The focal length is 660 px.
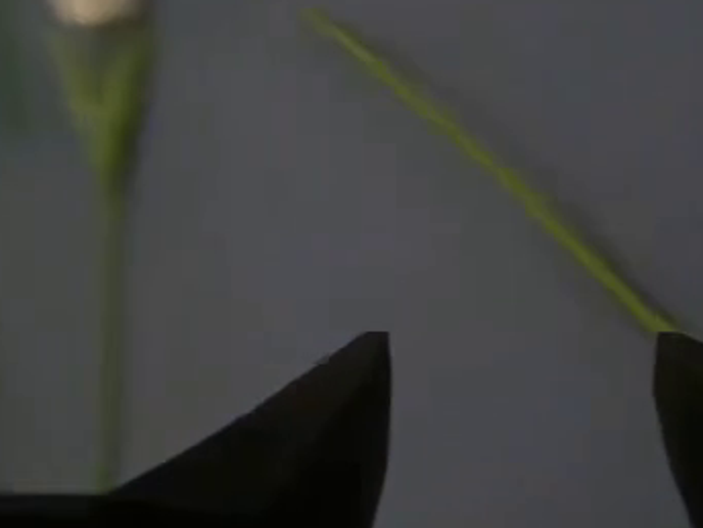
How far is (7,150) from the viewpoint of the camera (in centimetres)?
47.8

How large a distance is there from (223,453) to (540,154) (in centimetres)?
14.5

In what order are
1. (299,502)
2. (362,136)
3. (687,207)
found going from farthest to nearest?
(362,136), (687,207), (299,502)

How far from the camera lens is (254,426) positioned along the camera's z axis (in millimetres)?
75

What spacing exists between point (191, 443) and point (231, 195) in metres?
0.11

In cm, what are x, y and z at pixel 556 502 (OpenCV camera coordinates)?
(5.8, 6.7, 18.3)

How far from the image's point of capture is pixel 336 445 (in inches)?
3.03

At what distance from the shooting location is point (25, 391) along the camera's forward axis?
17.78 inches

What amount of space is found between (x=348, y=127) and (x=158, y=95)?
137 millimetres

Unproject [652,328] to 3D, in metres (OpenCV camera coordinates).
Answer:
(0.077, 0.017, 0.161)

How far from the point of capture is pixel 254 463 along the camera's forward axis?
0.219 feet

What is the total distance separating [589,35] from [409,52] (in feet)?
0.22

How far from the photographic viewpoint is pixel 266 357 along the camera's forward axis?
0.28 meters

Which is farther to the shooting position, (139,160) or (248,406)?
(139,160)

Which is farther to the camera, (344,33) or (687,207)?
(344,33)

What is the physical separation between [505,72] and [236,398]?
0.18 metres

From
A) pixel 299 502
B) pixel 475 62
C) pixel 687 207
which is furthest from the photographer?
pixel 475 62

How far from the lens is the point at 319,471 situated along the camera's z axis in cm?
7.2

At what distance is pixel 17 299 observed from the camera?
1.514ft

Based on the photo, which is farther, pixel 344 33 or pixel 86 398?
pixel 86 398

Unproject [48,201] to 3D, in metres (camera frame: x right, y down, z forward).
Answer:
(-0.178, -0.038, 0.431)

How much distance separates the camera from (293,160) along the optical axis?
0.27 m

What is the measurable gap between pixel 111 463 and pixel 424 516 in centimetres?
21.2
